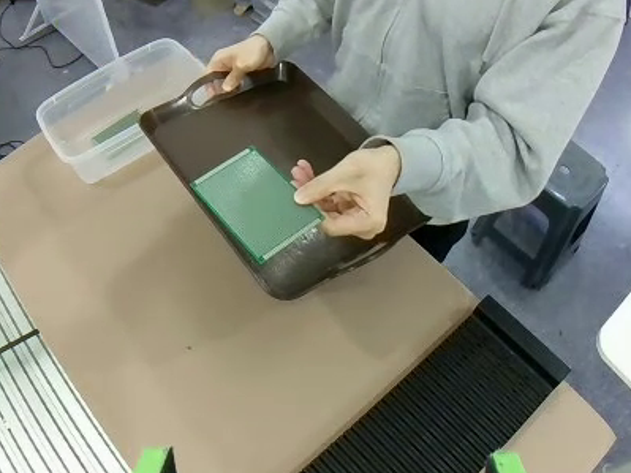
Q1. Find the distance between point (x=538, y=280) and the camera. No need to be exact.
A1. ~187 centimeters

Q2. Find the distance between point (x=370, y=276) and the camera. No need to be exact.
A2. ~93 centimeters

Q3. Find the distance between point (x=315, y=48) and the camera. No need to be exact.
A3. ~258 centimeters

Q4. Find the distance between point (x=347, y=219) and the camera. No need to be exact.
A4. ~59 centimeters

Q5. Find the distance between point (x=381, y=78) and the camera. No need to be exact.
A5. ~87 centimeters

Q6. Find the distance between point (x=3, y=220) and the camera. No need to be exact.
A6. ~100 centimeters

